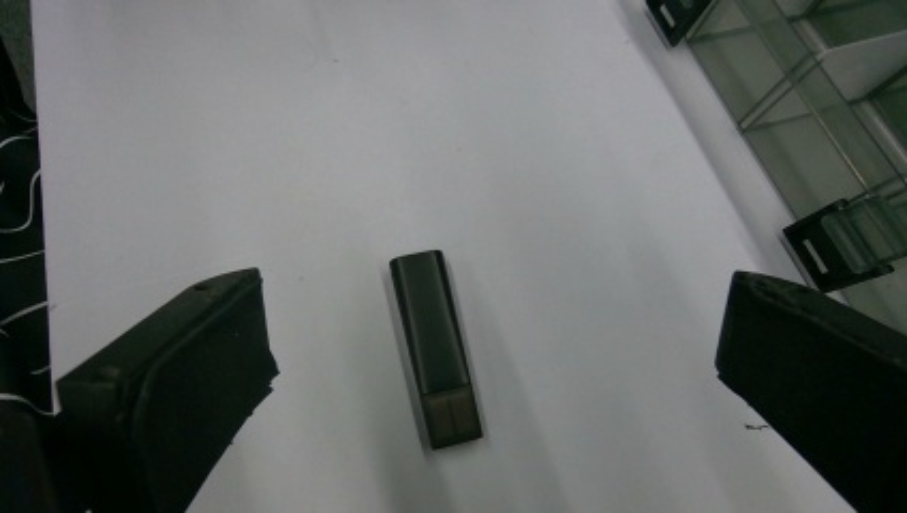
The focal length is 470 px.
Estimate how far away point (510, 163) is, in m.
0.180
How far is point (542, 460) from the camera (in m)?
0.145
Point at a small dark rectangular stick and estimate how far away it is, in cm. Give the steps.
Pixel: (433, 347)
Opposite edges: (415, 252), (455, 443)
Apparent size = sqrt((455 - 415)^2 + (443 - 252)^2) = 195 px
True size: about 6.2 cm
Distance from the camera = focal length * true size / apparent size = 470 * 6.2 / 195 = 14.9 cm
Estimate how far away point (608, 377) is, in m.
0.155
